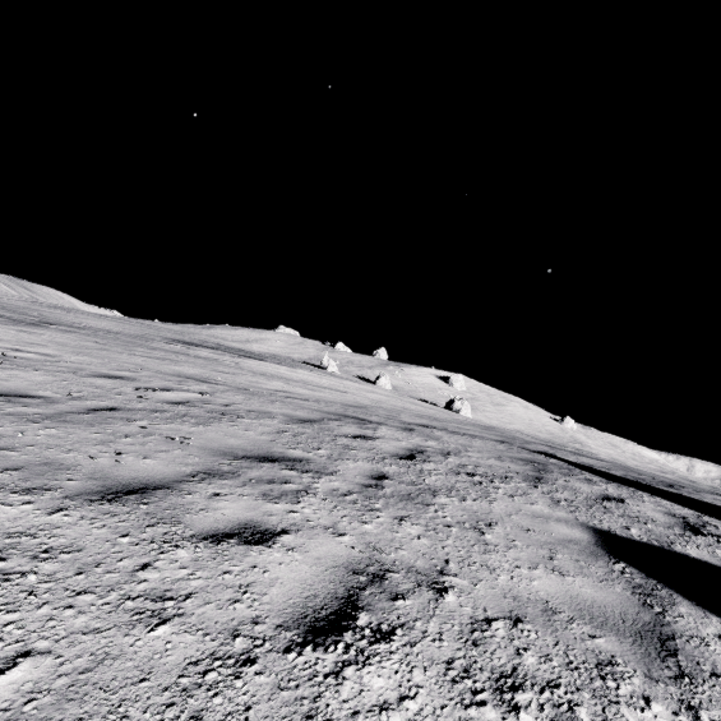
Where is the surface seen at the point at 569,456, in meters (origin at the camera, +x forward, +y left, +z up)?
(11.07, -5.81, -2.68)

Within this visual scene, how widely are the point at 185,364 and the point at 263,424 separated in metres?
6.78

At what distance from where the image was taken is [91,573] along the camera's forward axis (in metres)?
2.43

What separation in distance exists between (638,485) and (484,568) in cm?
706

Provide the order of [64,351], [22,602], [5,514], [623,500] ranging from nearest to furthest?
[22,602]
[5,514]
[623,500]
[64,351]

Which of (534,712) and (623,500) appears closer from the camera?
(534,712)

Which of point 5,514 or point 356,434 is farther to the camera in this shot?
point 356,434

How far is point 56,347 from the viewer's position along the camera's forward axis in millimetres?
10336

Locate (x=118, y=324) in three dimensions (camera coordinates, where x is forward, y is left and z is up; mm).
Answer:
(20952, 12111, 1728)

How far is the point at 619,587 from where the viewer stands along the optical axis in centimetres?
338

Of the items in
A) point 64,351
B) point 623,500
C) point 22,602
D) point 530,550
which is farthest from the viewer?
point 64,351

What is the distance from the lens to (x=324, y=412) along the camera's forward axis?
29.0ft

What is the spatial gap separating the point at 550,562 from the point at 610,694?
60.1 inches

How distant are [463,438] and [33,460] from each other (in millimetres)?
8017

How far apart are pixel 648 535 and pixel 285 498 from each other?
4448mm

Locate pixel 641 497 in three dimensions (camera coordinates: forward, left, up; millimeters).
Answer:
(6897, -4885, -2392)

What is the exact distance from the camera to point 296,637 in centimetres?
220

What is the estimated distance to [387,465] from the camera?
5759mm

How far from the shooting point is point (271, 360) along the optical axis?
23.3 m

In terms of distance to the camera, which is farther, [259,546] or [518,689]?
[259,546]

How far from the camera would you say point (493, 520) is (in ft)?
14.5

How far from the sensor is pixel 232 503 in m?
3.63

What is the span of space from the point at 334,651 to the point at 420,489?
297 cm
